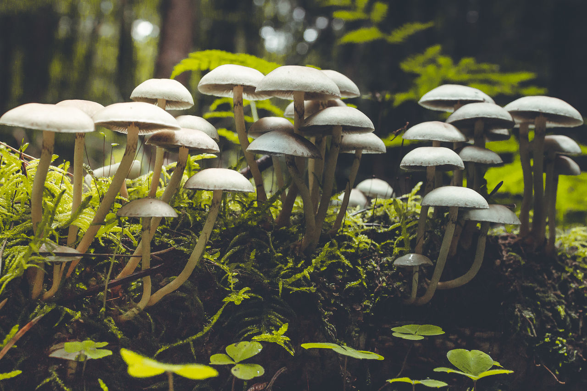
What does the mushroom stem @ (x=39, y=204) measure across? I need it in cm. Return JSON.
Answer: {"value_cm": 0.4}
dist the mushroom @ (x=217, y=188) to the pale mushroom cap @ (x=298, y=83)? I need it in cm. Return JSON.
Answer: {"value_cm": 5.4}
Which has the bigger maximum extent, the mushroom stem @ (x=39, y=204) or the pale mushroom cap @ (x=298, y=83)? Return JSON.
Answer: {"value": "mushroom stem"}
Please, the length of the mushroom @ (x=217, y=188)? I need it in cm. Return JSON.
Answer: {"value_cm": 5.6}
